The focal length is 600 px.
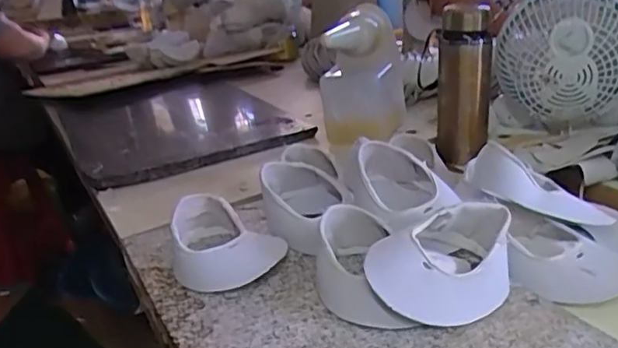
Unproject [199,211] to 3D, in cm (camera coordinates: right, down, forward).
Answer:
(-12.6, 4.3, 70.5)

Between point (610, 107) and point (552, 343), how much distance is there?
0.556m

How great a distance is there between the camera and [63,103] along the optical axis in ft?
4.765

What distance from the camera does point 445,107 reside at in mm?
925

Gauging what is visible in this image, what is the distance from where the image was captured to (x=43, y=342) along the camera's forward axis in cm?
138.7

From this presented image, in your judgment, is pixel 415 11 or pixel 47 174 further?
pixel 47 174

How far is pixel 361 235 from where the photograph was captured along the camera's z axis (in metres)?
0.631

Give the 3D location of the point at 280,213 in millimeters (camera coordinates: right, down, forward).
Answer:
(-33, 46, 694)

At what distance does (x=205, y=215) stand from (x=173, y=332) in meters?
0.184

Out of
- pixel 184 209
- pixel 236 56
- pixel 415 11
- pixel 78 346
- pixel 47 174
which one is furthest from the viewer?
pixel 47 174

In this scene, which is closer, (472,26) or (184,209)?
(184,209)

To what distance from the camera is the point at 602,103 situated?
87.8 cm

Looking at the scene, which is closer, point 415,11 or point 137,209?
point 137,209

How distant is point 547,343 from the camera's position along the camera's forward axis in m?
0.470

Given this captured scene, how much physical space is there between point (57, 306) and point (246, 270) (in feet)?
2.914

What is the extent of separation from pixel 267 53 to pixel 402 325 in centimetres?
129.7

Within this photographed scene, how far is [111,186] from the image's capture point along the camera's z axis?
955mm

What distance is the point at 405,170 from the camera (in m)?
0.693

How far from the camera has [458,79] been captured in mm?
894

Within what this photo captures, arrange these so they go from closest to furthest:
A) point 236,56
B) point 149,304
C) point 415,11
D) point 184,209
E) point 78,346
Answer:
point 149,304, point 184,209, point 78,346, point 415,11, point 236,56

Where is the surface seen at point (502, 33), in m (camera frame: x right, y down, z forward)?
(0.310, -0.224, 0.954)

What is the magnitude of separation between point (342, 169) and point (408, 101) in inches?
19.34

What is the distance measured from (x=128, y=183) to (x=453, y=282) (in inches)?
23.33
